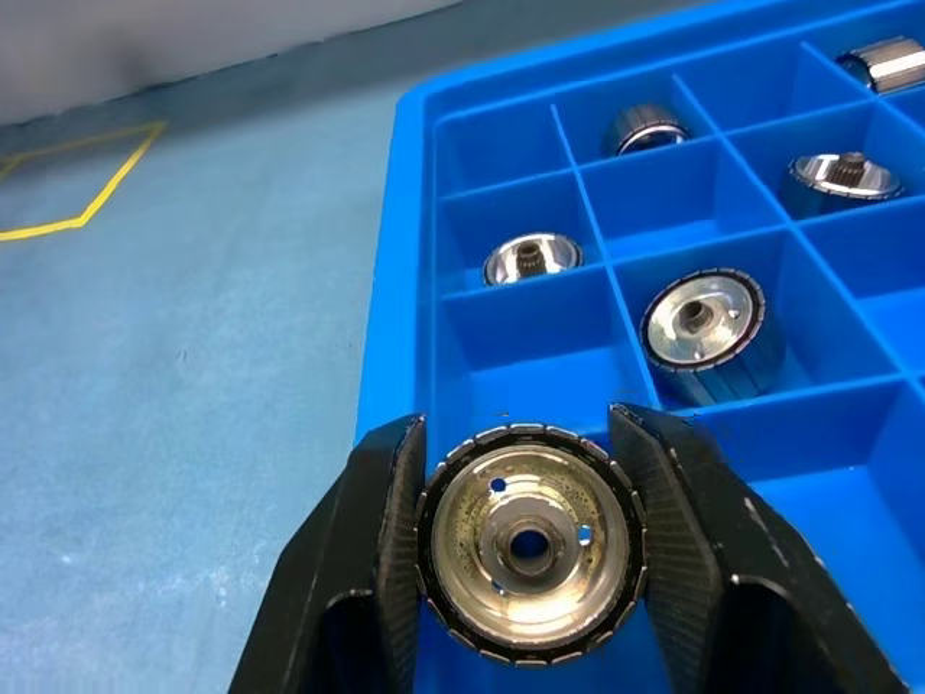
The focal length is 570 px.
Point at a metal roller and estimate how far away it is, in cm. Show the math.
Pixel: (531, 560)
Opposite edges: (526, 425), (534, 666)
Size in pixels = √((534 − 526)² + (666 − 425)²) = 241 px
Physical size ≈ 3.7 cm
Distance from the camera = focal length × physical size / size in pixels = 570 × 3.7 / 241 = 8.8 cm
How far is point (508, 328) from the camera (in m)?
0.182
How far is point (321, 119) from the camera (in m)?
0.394
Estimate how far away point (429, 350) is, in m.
0.149
